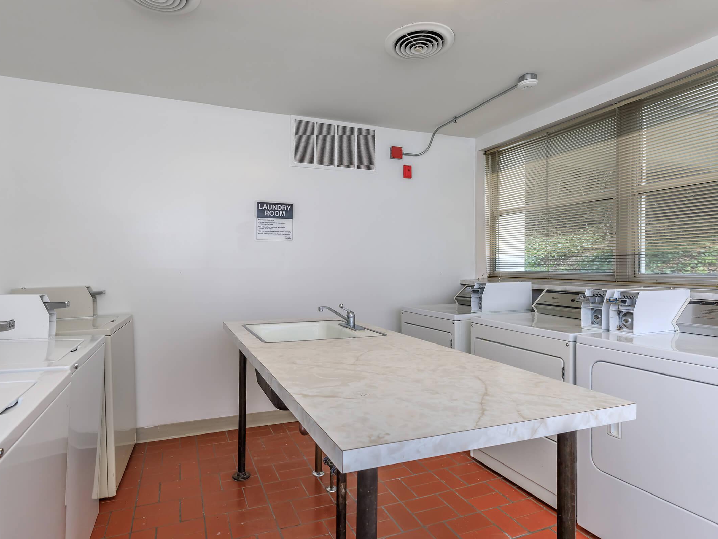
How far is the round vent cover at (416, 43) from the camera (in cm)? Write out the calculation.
Edge pixels: (385, 45), (454, 34)
Actual size ≈ 38.3 cm
Size in the image = √((454 - 385)² + (45 - 34)²) = 70 px
Focal length ≈ 420 px
Depth = focal length × actual size / size in the image = 420 × 38.3 / 70 = 229.8 cm
